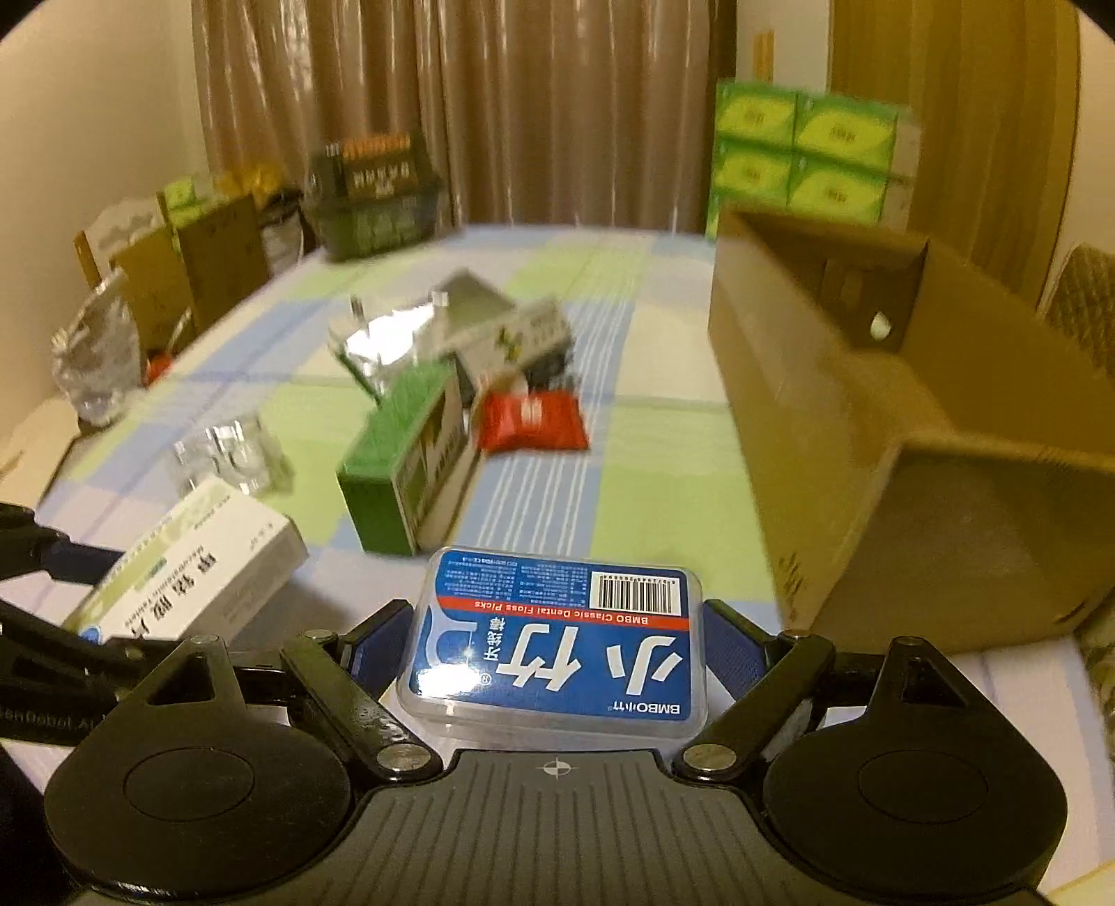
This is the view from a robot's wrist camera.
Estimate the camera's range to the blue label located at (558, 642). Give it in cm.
Roughly 12.2 cm.
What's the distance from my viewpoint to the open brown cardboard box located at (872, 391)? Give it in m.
About 0.147 m.
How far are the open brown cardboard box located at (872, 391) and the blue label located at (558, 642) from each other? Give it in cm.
They're about 12.6 cm apart.
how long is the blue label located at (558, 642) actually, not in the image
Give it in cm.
Around 6.6 cm, longest side.
